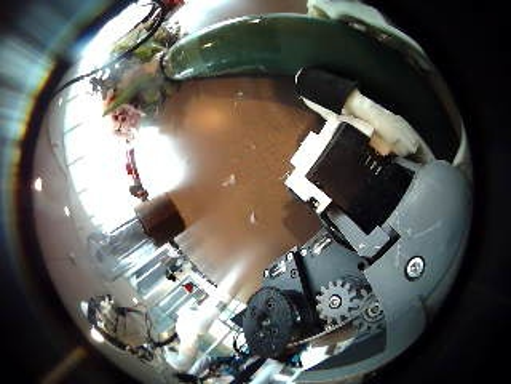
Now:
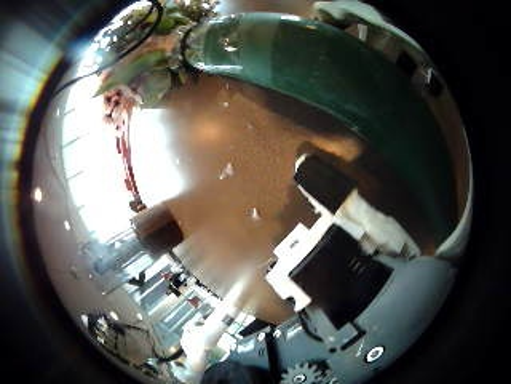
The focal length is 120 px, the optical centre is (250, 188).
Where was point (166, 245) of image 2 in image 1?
[168, 233]
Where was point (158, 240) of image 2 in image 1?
[160, 228]
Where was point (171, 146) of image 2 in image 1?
[175, 142]
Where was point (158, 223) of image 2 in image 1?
[161, 211]
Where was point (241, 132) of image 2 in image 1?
[242, 142]
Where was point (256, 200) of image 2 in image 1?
[251, 201]
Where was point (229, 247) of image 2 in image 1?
[226, 236]
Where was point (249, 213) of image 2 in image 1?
[245, 210]
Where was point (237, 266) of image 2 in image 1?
[232, 253]
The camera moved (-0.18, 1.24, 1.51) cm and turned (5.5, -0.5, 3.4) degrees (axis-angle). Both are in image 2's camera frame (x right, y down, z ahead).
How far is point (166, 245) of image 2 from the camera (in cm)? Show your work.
Same point in image 1: (168, 233)
Lens distortion: too large to triangulate
Depth by eye ≈ 21.5 cm
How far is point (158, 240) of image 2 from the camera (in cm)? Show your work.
Same point in image 1: (160, 228)
Lens distortion: too large to triangulate
Depth by eye ≈ 20.0 cm
